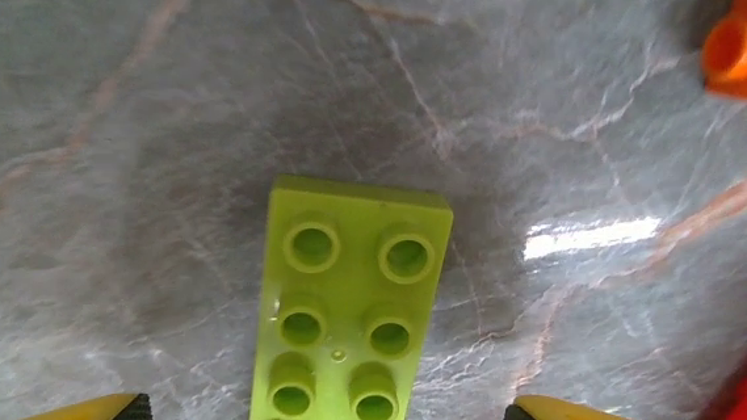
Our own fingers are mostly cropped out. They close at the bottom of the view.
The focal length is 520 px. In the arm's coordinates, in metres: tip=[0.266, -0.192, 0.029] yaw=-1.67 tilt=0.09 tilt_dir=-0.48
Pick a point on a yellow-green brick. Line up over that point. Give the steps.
Yellow-green brick: at (347, 331)
Where the gripper would land: (326, 391)
Error right in the picture ≈ 0.005 m
Error up in the picture ≈ 0.014 m
Picture right, in the arm's axes = (cos(yaw), sin(yaw)) = (cos(-1.67), sin(-1.67)) = (-0.099, -0.995)
Picture up, in the arm's axes = (-sin(yaw), cos(yaw)) = (0.995, -0.099)
Move = error right × picture right + error up × picture up = 0.005 × (-0.099, -0.995) + 0.014 × (0.995, -0.099) = (0.013, -0.006) m
New position = tip + move = (0.266, -0.192) + (0.013, -0.006) = (0.279, -0.198) m
Distance to move = √(0.013² + (-0.006)²) = 0.014 m
Lined up to begin with (within 0.02 m)? 0.014 < 0.02, so yes
